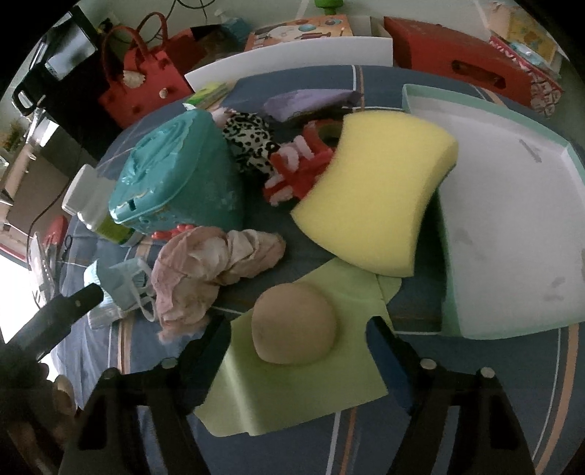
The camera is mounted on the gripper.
### Check whether the crumpled pink cloth located at <205, 270> lies at a greater depth than the leopard-print cloth located at <249, 141>. Yes or no?
No

### How far away from the viewer does the spot at pixel <320, 166> sit (millimeters)?
131

### What's the camera depth reading for the light green cloth located at <293, 384> (millimeters)?
123

### What distance separates the spot at pixel <459, 171> from the camera (millimeters)?
144

### Is the yellow sponge located at <380, 186> or the purple cloth located at <311, 104> the nearer one?
yellow sponge

### Which is at less depth: the spot at pixel <300, 233> or the tan round puff located at <294, 323>?
tan round puff located at <294, 323>

### Depth estimate for the spot at pixel <227, 405>, please. In millimeters, please.
126

